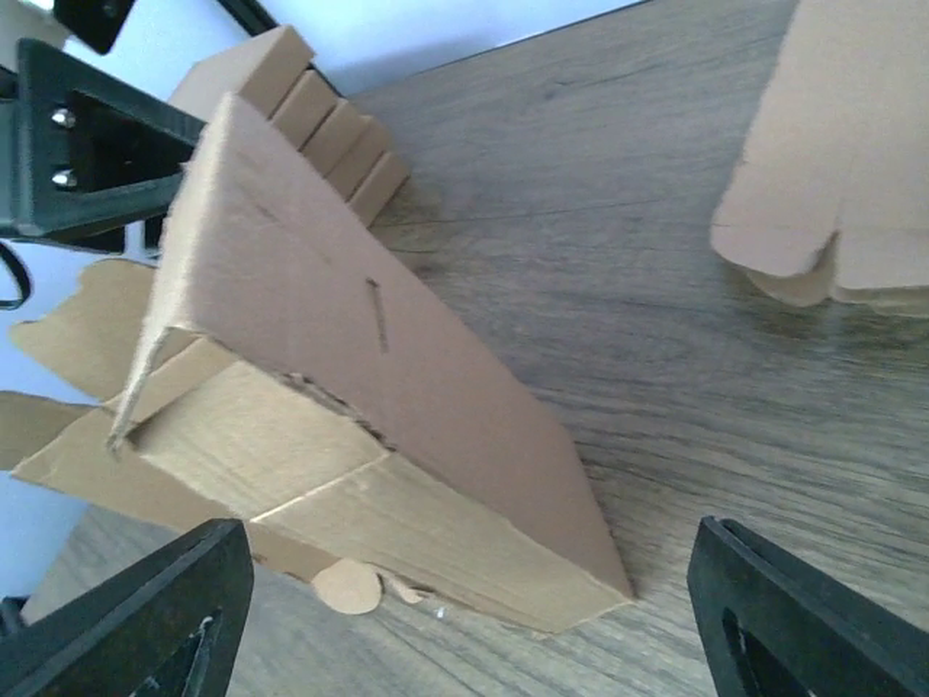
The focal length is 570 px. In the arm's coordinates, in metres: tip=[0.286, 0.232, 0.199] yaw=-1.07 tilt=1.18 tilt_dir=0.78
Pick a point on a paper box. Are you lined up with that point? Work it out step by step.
Paper box: pixel (823, 209)
Spot straight below the gripper: (732, 683)
Offset right in the picture ≈ 0.102 m
Offset up in the picture ≈ 0.202 m
Picture right, in the arm's axes = (cos(yaw), sin(yaw)) = (cos(-1.07), sin(-1.07)) = (0.480, -0.877)
Picture up, in the arm's axes = (-sin(yaw), cos(yaw)) = (0.877, 0.480)
Move = offset right · picture right + offset up · picture up = 0.102 · (0.480, -0.877) + 0.202 · (0.877, 0.480) = (0.226, 0.008) m
Goal = tip + move = (0.286, 0.232) + (0.226, 0.008) = (0.512, 0.240) m
Distance to move = √(0.226² + 0.008²) = 0.226 m
Lined up (within 0.02 m)? 0.226 ≥ 0.02, so no
